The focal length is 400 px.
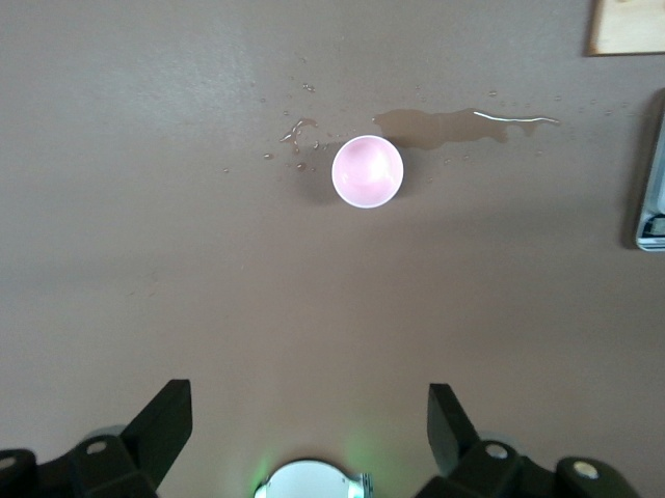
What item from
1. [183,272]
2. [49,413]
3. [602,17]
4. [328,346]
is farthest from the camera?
[49,413]

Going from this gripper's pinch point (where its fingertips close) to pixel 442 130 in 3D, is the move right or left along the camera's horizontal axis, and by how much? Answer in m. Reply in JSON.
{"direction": "right", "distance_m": 0.142}

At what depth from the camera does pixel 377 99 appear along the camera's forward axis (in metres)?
0.48

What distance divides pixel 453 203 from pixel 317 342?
10.98 inches

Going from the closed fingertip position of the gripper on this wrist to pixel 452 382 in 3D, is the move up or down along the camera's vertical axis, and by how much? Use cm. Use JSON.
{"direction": "down", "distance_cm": 13.8}

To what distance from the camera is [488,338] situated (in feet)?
1.95

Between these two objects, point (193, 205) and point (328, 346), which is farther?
point (328, 346)

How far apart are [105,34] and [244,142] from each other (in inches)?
7.70

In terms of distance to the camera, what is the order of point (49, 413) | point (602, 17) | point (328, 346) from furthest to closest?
1. point (49, 413)
2. point (328, 346)
3. point (602, 17)

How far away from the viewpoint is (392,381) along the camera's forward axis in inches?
24.52

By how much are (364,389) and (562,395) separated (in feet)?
1.03

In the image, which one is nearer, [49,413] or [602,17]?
[602,17]

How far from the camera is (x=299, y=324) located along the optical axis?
1.935ft

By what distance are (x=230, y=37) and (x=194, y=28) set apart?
0.135 ft

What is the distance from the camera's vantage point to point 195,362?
61.4 centimetres

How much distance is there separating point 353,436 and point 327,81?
0.54m

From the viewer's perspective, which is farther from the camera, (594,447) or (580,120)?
(594,447)

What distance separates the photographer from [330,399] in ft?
2.09

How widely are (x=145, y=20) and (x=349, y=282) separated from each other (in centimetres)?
40.4

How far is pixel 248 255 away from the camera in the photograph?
55.4 cm

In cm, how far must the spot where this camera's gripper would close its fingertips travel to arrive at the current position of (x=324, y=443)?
56.4

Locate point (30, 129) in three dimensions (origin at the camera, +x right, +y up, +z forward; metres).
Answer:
(-0.381, 0.156, 0.499)

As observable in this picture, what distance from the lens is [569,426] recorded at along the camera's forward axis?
2.134 ft

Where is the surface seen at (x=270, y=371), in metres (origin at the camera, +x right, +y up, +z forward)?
(-0.100, -0.183, 0.619)

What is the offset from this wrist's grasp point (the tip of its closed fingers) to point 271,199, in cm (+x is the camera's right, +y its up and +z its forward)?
(-7.3, 13.3, 36.3)

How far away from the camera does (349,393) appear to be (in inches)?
24.86

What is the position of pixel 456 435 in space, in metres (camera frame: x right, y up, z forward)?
(0.035, -0.053, 0.116)
